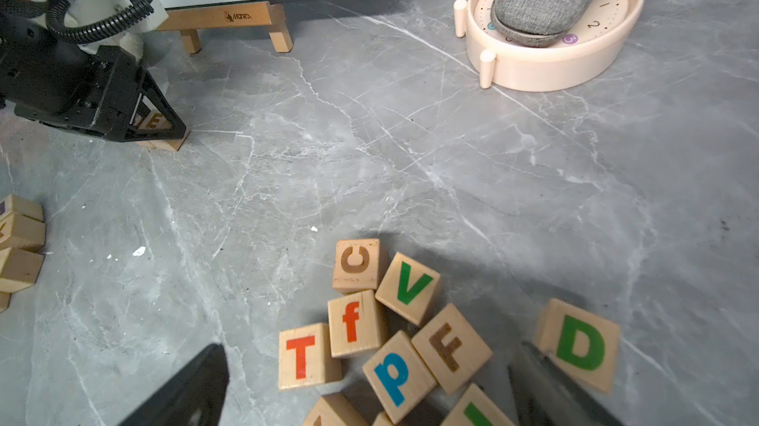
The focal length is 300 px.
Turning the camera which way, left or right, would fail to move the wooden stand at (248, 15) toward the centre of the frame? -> Right.
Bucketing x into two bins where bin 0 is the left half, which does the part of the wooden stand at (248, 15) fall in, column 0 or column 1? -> Column 0.
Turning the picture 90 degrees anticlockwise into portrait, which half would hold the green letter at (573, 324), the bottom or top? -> Top.
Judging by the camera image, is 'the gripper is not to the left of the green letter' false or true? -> False.
